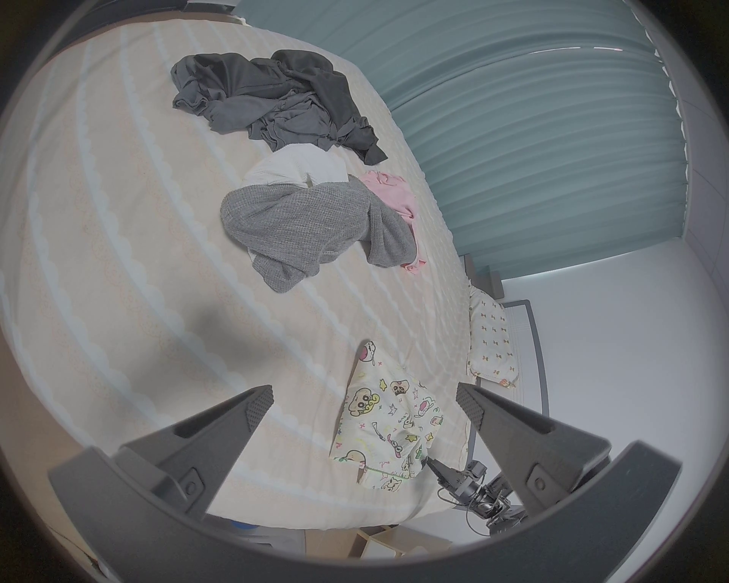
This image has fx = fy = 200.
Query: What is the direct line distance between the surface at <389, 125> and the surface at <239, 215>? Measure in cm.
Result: 100.7
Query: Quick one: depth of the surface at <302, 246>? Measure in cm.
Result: 22.3
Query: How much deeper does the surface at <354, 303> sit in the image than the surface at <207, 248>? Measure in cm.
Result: 17.4
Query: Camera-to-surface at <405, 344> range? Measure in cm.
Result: 45.2
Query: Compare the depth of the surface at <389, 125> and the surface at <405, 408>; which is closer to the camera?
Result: surface at <405, 408>
